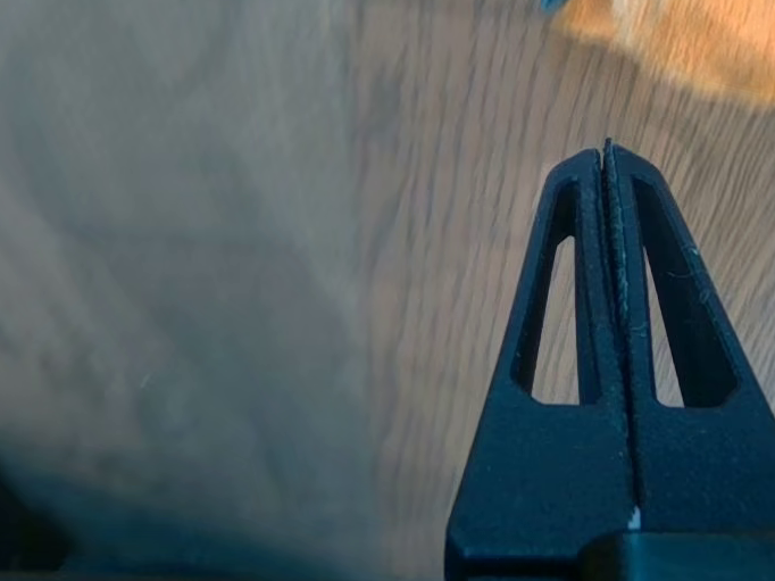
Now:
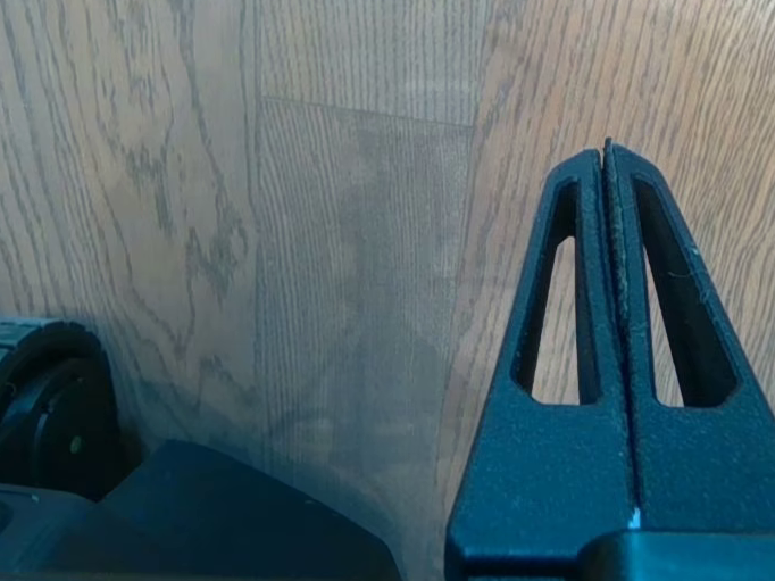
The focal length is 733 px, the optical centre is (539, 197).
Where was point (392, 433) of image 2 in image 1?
[325, 514]
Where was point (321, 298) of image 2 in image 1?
[214, 410]
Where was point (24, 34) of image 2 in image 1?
out of view
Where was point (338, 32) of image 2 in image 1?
[152, 154]
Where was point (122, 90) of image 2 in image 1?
out of view
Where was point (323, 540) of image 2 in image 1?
out of view
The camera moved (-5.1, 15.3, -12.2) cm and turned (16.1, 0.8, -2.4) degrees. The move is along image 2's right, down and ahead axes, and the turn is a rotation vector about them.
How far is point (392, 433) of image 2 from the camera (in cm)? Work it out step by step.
Same point in image 1: (325, 514)
Lens distortion: small
Corrected for the turn = (325, 514) rotated by (-16.1, -0.8, 2.4) degrees = (252, 791)
Shift in y = 791 − 433 = 358 px
Pixels from centre = 791 − 197 = 594 px
Depth = (focal length × move down − pixels from centre × move ahead) / shift = (733 × 15.3 − 594 × (-12.2)) / 358 = (11214.9 − (-7246.8)) / 358 = 18461.7 / 358 = 51.6 cm
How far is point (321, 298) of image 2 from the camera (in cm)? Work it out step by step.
Same point in image 1: (214, 410)
Lens distortion: small
Corrected for the turn = (214, 410) rotated by (-16.1, -0.8, 2.4) degrees = (143, 646)
Shift in y = 646 − 298 = 348 px
Pixels from centre = 646 − 197 = 449 px
Depth = (focal length × move down − pixels from centre × move ahead) / shift = (733 × 15.3 − 449 × (-12.2)) / 348 = (11214.9 − (-5477.8)) / 348 = 16692.7 / 348 = 48.0 cm
